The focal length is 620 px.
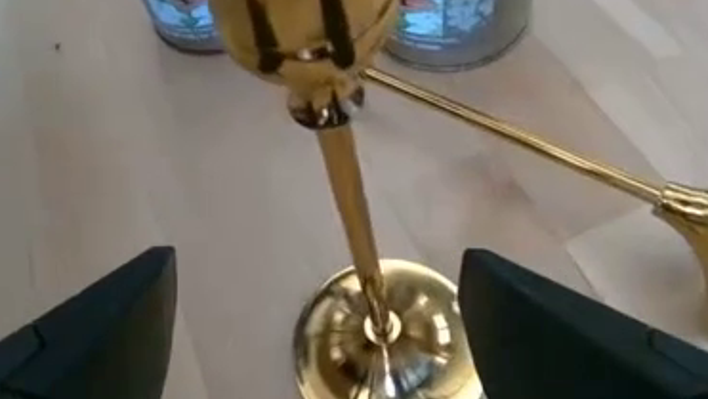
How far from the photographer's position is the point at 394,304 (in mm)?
226

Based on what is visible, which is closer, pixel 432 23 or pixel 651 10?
pixel 432 23

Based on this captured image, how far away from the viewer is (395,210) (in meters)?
0.25

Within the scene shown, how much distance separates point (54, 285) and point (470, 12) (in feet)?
0.68

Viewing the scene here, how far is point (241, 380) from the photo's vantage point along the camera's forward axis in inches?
8.85

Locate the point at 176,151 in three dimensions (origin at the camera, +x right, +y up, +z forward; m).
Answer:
(-0.082, 0.022, 0.277)

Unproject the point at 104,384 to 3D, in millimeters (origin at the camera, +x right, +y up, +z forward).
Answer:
(-29, -22, 69)

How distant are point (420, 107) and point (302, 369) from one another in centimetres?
12.3

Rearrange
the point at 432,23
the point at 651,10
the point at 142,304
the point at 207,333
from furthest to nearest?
the point at 651,10 > the point at 432,23 > the point at 207,333 > the point at 142,304

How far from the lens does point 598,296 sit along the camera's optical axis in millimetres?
229

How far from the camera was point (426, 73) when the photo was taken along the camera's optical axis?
285 mm

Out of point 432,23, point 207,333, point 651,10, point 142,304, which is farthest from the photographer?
point 651,10

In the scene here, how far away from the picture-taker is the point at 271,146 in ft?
0.90

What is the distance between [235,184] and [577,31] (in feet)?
0.54

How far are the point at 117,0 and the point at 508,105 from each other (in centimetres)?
22.1

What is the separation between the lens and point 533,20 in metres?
0.29

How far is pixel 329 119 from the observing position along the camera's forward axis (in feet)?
0.32

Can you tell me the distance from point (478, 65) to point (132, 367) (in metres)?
0.23

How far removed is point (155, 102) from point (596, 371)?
0.26 meters

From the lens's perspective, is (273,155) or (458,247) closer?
(458,247)

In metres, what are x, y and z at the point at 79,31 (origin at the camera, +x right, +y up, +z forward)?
(-0.154, 0.094, 0.325)

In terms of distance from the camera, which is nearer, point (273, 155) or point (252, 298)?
point (252, 298)

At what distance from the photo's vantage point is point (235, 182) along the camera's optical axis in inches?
10.49
